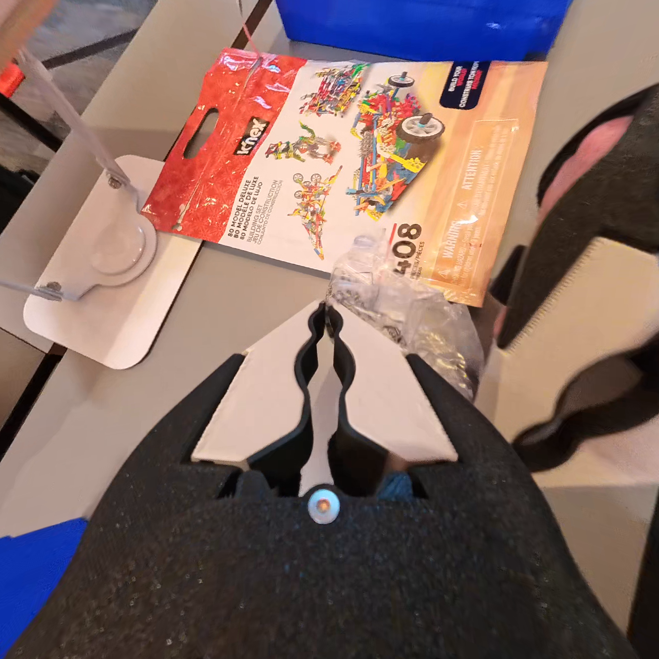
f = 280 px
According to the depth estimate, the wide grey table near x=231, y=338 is 259 mm from the camera.
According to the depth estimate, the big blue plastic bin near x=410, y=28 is 270 mm from the camera.
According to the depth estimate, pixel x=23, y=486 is 257 mm from the camera.
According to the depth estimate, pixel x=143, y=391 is 260 mm from the camera.
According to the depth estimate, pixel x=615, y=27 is 271 mm from the camera.
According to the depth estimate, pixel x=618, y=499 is 188 mm from the camera.
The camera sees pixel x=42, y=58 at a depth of 2045 mm.
